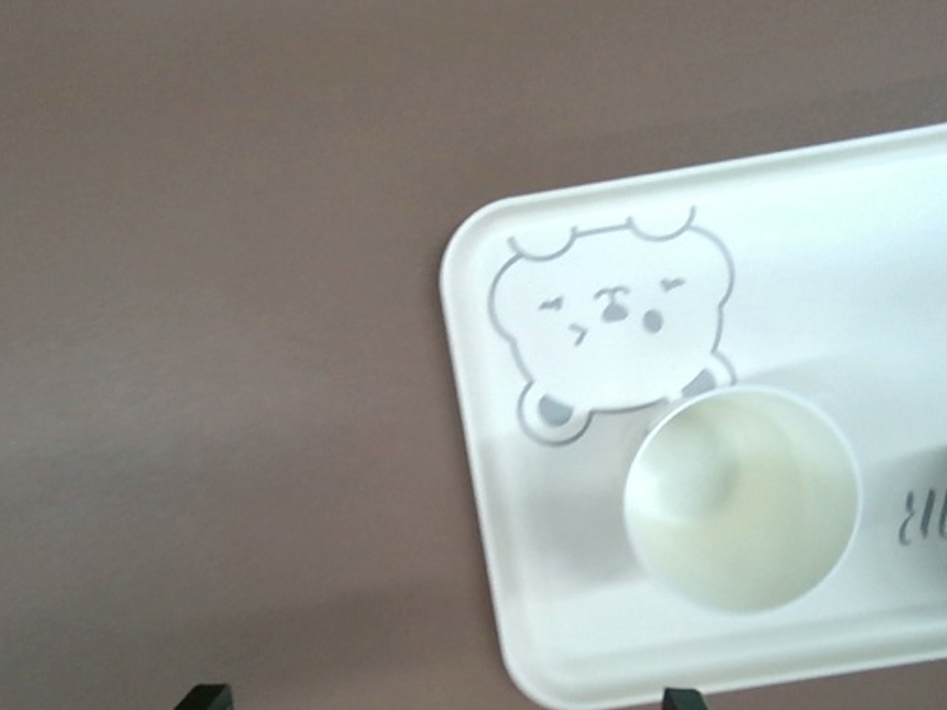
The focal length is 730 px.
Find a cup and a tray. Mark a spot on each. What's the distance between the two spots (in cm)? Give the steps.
Cup: at (742, 489), depth ~ 31.5 cm
Tray: at (888, 276), depth ~ 30.3 cm
Gap across the image ~ 10.7 cm
Depth gap = 31.5 - 30.3 = 1.2 cm
Distance = sqrt(gap across the image**2 + depth gap**2) = sqrt(10.7**2 + 1.2**2) = 10.8 cm
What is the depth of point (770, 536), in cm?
30.3
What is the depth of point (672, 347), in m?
0.309
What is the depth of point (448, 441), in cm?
31.8
